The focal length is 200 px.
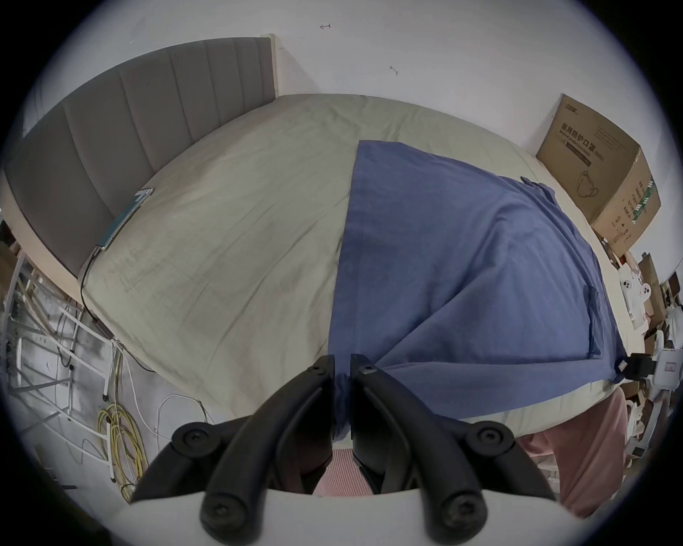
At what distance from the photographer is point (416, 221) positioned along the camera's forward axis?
0.229m

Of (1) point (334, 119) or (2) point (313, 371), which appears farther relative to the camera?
(1) point (334, 119)

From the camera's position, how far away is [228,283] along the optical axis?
0.578 ft

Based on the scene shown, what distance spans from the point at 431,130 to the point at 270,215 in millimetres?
540

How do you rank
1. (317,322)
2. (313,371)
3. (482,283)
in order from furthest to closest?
(482,283) > (317,322) > (313,371)

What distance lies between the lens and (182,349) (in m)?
0.138

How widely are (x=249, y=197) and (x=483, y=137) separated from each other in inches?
33.68

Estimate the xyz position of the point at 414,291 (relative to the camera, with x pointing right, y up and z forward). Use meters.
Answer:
(0.067, -0.016, 0.178)

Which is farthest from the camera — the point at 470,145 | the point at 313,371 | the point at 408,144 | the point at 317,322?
the point at 470,145

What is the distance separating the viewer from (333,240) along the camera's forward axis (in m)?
0.208

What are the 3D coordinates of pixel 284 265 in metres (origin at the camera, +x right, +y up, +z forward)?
(-0.055, 0.008, 0.189)

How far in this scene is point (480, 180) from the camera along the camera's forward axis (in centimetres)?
30.8

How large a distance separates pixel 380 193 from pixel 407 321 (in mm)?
175

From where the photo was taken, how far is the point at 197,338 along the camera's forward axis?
5.72 inches

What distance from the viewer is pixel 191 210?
0.237 m

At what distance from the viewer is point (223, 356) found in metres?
0.140

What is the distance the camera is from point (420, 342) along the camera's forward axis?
0.151 meters

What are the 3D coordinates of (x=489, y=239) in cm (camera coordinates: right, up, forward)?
(19.6, 4.6, 22.1)

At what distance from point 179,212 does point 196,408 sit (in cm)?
27.1

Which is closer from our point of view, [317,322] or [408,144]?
[317,322]

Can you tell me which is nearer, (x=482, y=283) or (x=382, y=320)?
(x=382, y=320)

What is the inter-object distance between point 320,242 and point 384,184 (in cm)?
14.2

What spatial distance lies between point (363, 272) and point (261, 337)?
0.107 m
